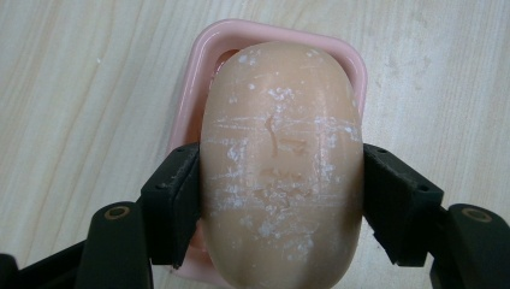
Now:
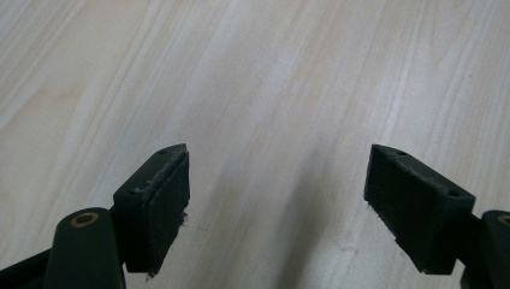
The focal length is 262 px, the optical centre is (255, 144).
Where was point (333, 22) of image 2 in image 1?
out of view
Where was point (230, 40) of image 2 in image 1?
out of view
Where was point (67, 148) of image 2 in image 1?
out of view
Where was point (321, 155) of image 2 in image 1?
out of view
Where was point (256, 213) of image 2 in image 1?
out of view
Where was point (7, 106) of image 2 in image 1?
out of view
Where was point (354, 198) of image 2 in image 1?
out of view
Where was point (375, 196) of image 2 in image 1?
on the gripper
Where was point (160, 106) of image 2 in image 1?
out of view
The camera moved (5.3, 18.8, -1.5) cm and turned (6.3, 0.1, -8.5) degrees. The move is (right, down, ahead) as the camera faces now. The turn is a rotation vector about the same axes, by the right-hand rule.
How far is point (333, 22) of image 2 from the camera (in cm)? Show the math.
Same point in image 1: out of view, so can't triangulate
Depth by eye ≈ 14.7 cm
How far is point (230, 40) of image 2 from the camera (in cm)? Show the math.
Same point in image 1: out of view, so can't triangulate
Depth by eye ≈ 14.3 cm
